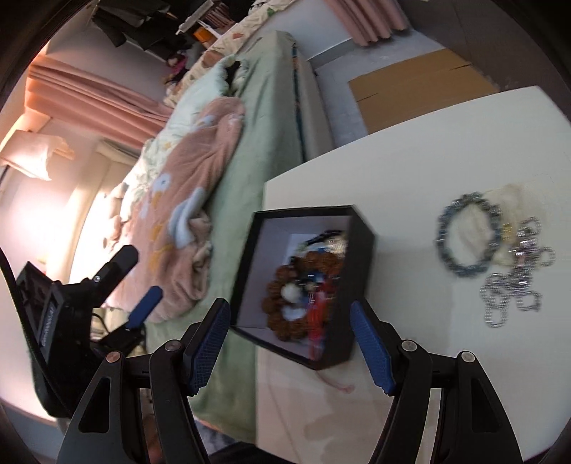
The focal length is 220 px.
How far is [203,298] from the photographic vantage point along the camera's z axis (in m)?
0.337

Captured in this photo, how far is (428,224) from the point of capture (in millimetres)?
160

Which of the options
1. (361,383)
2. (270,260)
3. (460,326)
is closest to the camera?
(460,326)

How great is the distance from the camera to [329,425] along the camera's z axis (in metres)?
0.151

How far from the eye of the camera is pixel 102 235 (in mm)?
1208

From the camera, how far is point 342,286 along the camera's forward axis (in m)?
0.134

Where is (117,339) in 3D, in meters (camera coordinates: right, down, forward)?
(-0.176, 0.096, 0.159)

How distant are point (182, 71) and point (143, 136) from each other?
30.05 inches

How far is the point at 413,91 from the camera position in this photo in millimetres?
683

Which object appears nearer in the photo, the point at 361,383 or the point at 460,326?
the point at 460,326

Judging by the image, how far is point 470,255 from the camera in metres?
0.129

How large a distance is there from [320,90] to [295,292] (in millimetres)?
1375

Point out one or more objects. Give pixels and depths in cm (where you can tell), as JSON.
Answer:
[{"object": "white table", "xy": [410, 150], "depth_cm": 18.7}, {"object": "silvery chain", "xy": [514, 286]}, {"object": "cream pouch", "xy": [507, 200]}, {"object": "blue-grey beaded bracelet", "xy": [464, 236]}, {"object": "box", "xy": [360, 286], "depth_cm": 15.7}]

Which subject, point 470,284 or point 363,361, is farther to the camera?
point 363,361

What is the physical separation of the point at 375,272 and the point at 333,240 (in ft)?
0.159

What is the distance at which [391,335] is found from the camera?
7.7 cm

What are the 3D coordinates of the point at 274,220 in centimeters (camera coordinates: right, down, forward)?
(-1.4, -2.5, 21.4)

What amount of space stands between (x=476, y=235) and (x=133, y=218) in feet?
4.095
